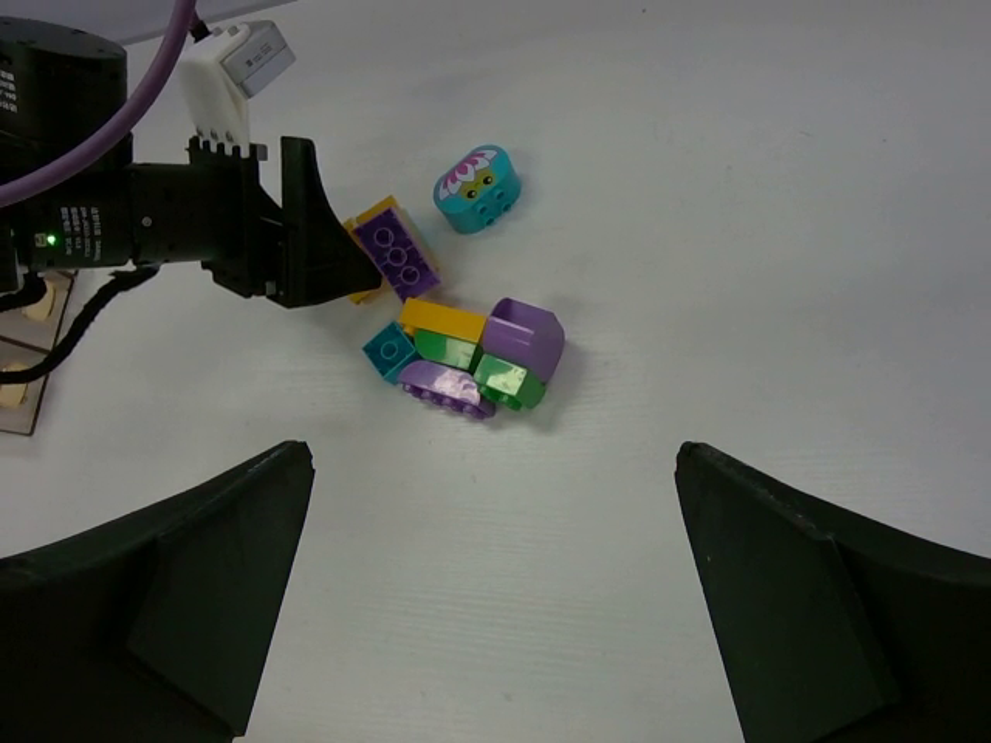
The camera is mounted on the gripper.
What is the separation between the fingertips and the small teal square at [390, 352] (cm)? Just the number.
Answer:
29.8
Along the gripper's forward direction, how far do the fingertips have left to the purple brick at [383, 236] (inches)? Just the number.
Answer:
10.3
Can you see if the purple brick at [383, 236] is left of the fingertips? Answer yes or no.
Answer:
Yes
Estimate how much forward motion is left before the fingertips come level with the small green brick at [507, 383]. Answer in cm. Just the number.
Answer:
15.3
